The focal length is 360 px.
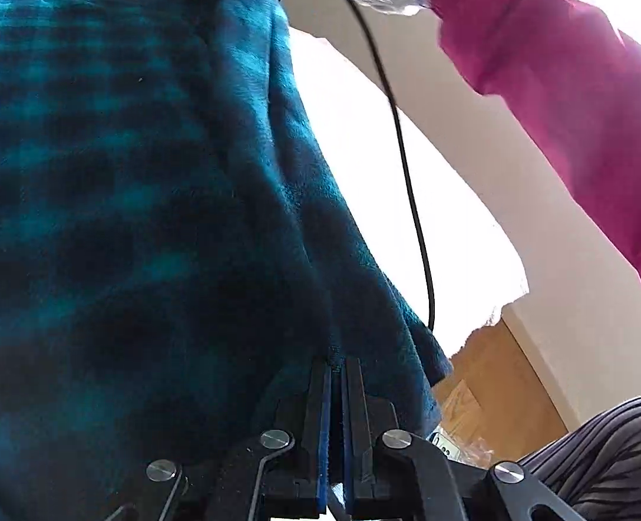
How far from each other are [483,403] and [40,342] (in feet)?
2.95

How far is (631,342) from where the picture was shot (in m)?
0.85

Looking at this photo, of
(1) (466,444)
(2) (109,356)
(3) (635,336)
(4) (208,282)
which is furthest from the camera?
(3) (635,336)

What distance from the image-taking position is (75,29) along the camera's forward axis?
231 mm

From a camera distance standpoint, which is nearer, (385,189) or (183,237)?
(183,237)

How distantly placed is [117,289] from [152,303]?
0.67 inches

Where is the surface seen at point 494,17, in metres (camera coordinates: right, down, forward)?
(0.099, -0.143, 0.160)

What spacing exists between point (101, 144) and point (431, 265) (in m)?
0.32

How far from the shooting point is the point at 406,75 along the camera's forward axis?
1179 millimetres

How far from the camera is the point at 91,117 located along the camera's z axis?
0.617 feet

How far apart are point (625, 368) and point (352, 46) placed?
1.56 meters

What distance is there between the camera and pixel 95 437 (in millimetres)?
100

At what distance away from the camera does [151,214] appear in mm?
168

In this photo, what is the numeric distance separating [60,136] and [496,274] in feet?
1.63

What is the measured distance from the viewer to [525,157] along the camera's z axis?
3.231ft

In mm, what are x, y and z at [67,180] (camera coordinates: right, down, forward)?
(-133, -44, 156)

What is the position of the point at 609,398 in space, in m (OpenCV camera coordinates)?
(1.019, 0.477, 0.921)

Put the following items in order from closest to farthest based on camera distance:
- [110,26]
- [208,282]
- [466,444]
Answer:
[208,282] < [110,26] < [466,444]

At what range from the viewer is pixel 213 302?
0.15 metres

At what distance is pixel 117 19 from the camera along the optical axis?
26.2 cm

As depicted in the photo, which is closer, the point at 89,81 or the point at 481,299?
the point at 89,81

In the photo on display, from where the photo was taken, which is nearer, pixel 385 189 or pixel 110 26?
pixel 110 26

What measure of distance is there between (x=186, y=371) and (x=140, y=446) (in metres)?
0.04
